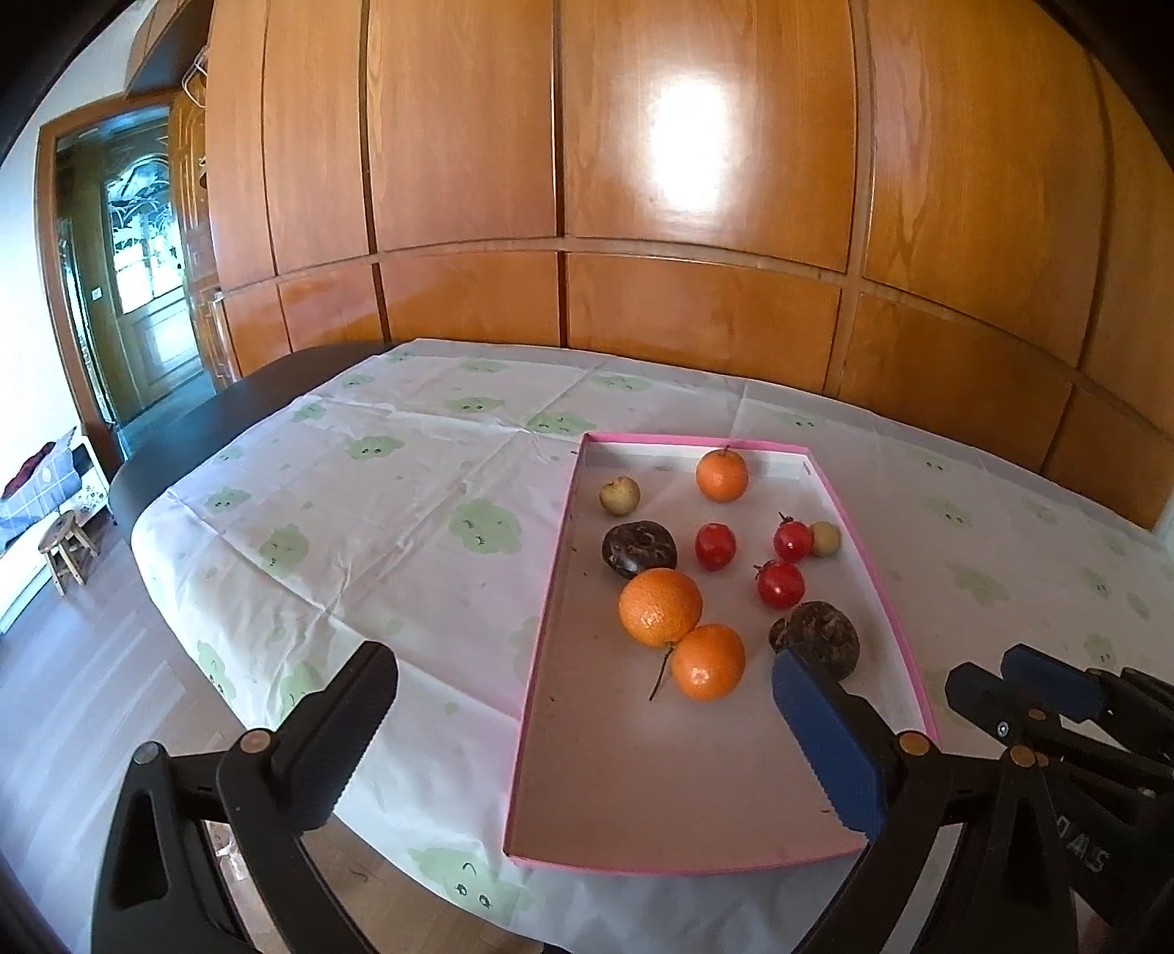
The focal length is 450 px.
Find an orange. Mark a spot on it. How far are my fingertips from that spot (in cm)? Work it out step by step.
Where the fingertips would meet: at (582, 629), depth ≈ 13.1 cm
Orange: at (658, 601), depth ≈ 20.5 cm
Ahead = object depth - fingertip depth = 20.5 - 13.1 = 7.4 cm
Right of the fingertips ≈ 3.5 cm
Down from the fingertips ≈ 0.6 cm
Straight-line distance = √(ahead² + right² + down²) = √(7.4² + 3.5² + 0.6²) = 8.2 cm
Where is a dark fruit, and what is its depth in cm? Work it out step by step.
Position in the image: (642, 544)
Edges: (603, 557), (673, 540)
Apparent size = √((673 - 603)² + (557 - 540)²) = 72 px
Real size ≈ 4.2 cm
Depth = focal length · real size / apparent size = 450 · 4.2 / 72 = 26.2 cm
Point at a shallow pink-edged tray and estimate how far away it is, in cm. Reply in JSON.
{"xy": [625, 783], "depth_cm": 16.9}
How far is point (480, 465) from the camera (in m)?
0.372
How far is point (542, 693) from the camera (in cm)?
20.5
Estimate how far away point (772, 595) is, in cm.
23.4
